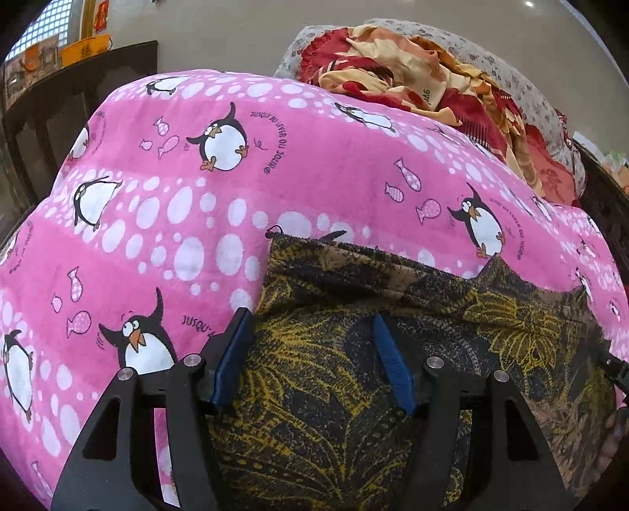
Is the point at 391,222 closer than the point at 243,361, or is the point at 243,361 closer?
the point at 243,361

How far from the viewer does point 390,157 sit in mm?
141

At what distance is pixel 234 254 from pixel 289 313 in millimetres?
43

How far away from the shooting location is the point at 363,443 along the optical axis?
75mm

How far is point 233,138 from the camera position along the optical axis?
139mm

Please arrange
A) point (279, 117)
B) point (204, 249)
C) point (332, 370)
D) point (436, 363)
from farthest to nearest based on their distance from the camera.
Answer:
point (279, 117), point (204, 249), point (332, 370), point (436, 363)

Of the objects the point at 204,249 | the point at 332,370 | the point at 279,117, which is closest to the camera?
the point at 332,370

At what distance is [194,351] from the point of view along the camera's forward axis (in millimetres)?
98

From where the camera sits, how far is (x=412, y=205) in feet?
0.456

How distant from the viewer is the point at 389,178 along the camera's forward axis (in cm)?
13.9

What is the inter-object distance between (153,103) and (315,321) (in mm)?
219

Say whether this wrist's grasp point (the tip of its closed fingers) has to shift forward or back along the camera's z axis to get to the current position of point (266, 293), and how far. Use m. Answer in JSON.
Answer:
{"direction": "back", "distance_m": 0.020}

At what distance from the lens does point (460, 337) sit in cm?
10.4

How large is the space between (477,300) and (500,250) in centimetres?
6.0

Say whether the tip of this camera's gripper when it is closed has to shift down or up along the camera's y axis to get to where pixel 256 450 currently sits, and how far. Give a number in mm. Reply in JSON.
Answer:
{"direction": "down", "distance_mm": 39}

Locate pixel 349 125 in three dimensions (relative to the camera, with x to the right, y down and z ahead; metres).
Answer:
(0.026, -0.090, 0.146)

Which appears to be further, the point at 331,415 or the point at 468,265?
the point at 468,265

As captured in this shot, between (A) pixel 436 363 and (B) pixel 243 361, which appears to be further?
(B) pixel 243 361

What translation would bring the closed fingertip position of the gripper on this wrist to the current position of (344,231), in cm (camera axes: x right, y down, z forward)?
(1.9, -5.0, 0.3)

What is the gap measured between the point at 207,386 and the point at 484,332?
0.135 metres

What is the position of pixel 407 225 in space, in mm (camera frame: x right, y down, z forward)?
(58, -20, 136)

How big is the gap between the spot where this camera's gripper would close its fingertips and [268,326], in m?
0.028

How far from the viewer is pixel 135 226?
0.120 metres

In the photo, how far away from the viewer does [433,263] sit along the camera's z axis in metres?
0.129

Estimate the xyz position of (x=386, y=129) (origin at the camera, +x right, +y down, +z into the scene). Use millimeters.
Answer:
(55, -93, 153)

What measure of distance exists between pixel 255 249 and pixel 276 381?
0.068 meters

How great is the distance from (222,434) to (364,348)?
0.071 meters
